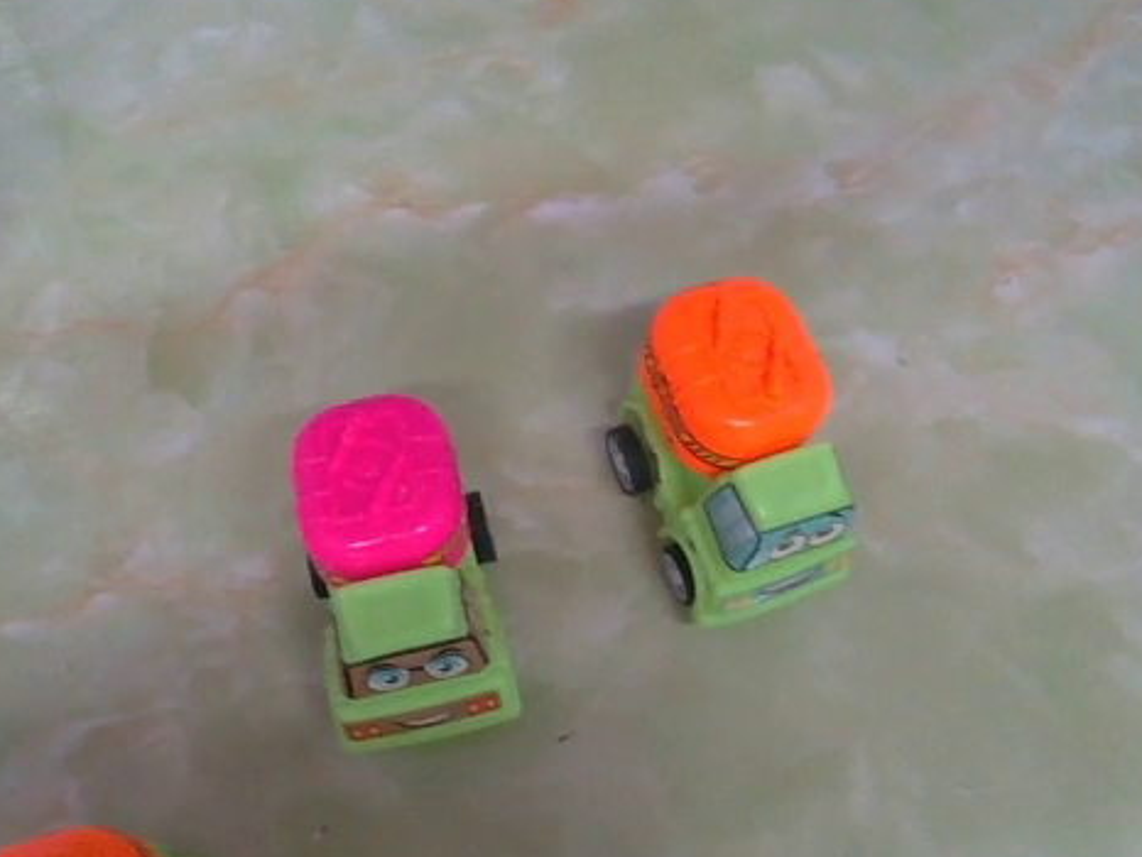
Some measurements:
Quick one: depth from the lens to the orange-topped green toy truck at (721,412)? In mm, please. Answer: 145 millimetres from the camera.
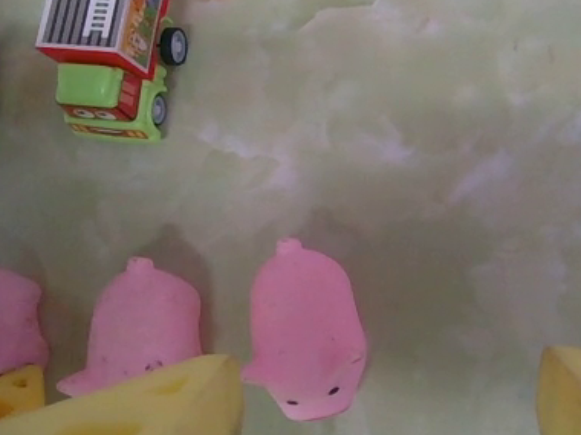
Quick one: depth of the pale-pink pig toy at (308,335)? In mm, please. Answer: 157 millimetres from the camera.
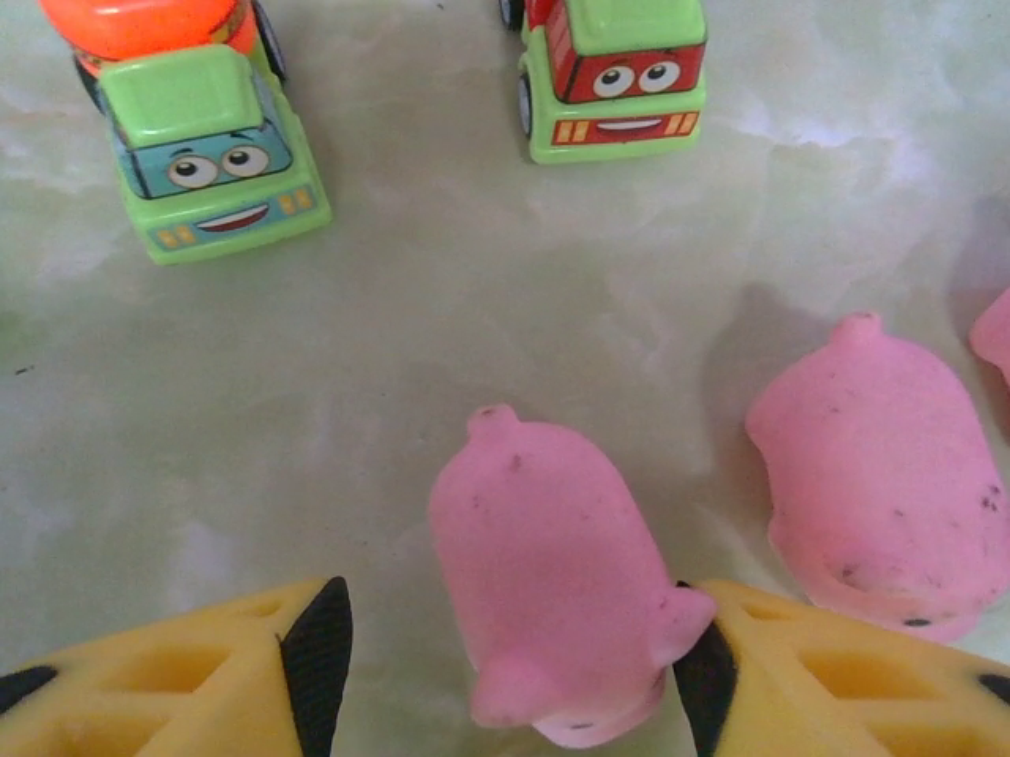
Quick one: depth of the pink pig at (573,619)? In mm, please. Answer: 78 millimetres from the camera.
